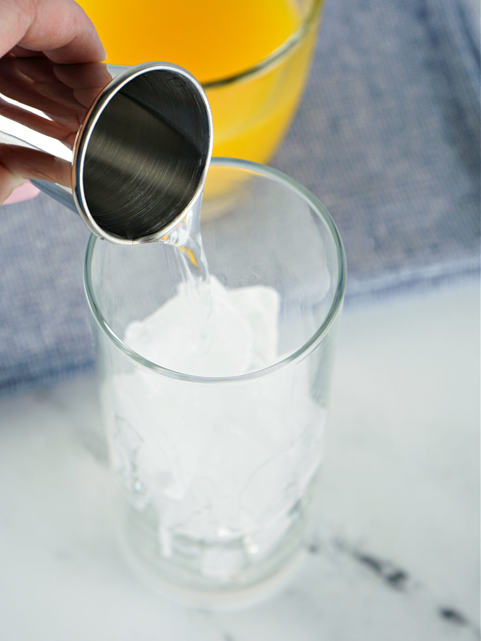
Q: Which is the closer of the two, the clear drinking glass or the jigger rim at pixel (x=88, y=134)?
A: The jigger rim
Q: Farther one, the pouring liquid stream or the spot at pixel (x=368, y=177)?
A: The spot at pixel (x=368, y=177)
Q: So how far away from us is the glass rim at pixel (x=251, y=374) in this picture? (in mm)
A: 278 millimeters
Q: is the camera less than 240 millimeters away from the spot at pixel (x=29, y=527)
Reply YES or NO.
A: NO
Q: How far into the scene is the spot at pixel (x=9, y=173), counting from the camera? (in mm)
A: 295 millimeters
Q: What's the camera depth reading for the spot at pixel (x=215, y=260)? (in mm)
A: 352 millimeters
